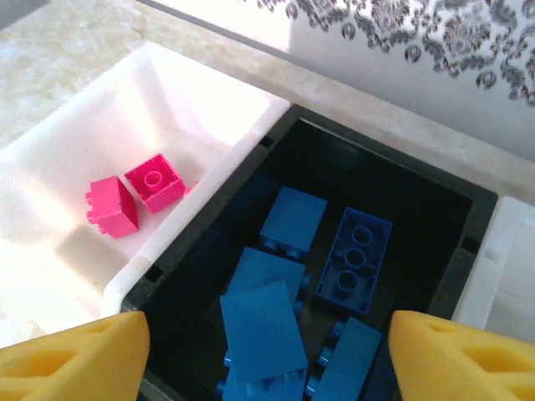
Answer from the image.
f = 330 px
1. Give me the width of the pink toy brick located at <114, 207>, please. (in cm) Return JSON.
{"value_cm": 3.4}
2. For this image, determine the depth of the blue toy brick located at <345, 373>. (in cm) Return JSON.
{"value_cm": 16.2}
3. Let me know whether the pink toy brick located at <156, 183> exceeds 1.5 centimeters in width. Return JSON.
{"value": true}
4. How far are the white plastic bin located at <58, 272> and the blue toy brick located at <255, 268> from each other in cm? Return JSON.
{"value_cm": 14.8}
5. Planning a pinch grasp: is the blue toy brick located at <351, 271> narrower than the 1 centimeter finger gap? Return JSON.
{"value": false}
